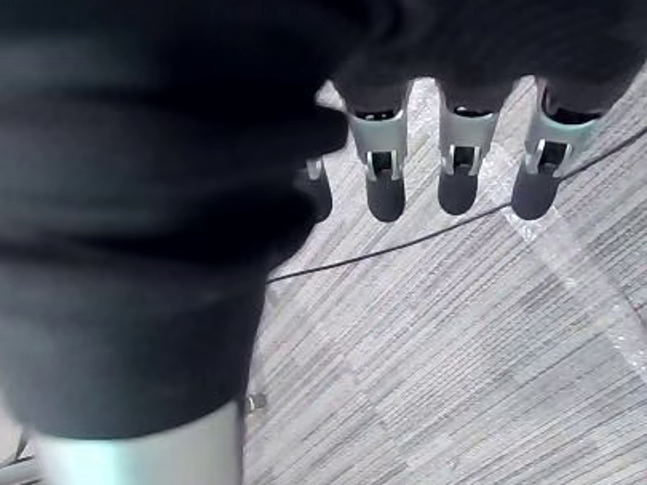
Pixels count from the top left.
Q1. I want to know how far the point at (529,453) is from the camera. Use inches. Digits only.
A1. 22.5

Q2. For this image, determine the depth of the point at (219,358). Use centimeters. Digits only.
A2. 6.4

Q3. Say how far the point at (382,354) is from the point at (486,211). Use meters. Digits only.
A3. 0.268

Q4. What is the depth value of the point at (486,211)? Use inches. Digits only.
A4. 23.7

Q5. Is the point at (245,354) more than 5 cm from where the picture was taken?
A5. Yes

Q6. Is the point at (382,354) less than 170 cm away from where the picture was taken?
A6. Yes

